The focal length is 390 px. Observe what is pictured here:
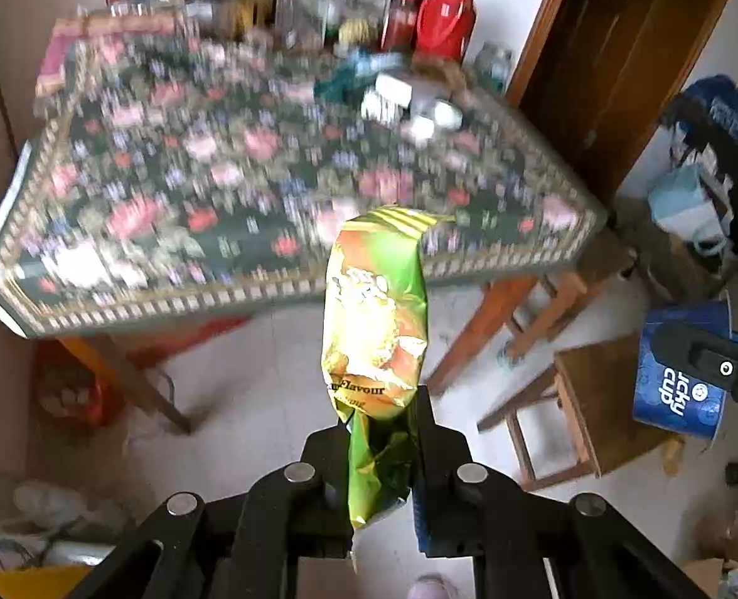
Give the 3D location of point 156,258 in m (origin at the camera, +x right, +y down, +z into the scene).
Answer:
(-0.195, -0.037, 0.314)

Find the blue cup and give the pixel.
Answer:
[678,378]

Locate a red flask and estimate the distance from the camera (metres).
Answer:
(446, 24), 0.552 metres

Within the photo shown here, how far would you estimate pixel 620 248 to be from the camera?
0.85 m

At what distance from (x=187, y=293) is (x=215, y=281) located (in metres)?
0.04

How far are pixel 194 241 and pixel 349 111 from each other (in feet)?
0.93

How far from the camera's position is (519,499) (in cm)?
6.8

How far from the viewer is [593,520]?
5.9 centimetres

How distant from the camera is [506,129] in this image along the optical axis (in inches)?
20.36

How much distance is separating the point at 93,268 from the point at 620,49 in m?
2.04

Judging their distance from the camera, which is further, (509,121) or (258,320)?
(258,320)

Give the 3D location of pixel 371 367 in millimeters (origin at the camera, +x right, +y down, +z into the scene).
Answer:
(1, 16, 89)

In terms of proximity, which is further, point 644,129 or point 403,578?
point 644,129

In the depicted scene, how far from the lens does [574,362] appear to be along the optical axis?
638mm

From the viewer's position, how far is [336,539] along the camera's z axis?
6.6 cm

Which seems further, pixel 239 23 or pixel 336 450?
pixel 239 23

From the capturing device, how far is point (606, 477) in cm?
96.9

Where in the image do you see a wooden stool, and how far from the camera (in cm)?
[587,406], 59.0 cm

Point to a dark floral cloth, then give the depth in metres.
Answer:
(261, 199), 0.355 metres

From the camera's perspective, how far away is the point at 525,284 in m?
0.58

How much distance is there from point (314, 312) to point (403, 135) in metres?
0.76

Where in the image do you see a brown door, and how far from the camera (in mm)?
(625, 24), 1124 mm
